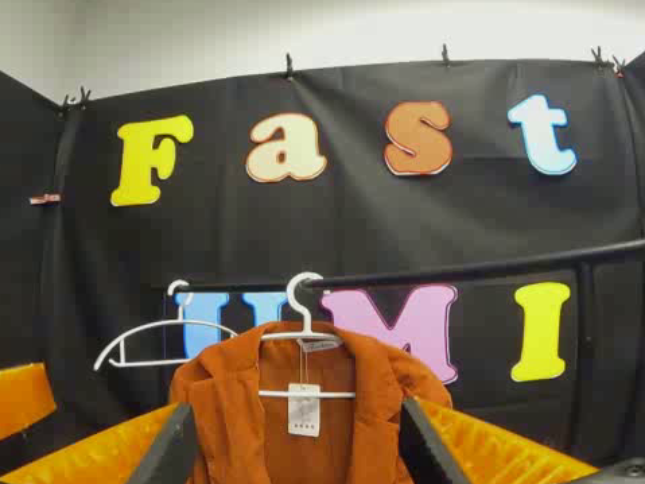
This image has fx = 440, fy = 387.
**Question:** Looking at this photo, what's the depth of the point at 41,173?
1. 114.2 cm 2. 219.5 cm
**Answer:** 1.

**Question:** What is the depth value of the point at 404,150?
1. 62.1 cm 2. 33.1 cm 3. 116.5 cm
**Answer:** 3.

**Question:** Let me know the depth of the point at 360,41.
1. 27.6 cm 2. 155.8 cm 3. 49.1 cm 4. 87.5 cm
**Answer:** 2.

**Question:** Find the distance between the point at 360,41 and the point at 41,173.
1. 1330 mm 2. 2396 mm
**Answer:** 1.

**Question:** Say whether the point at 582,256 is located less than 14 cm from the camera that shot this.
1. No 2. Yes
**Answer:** 1.

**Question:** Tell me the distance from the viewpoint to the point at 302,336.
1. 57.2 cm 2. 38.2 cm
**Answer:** 1.

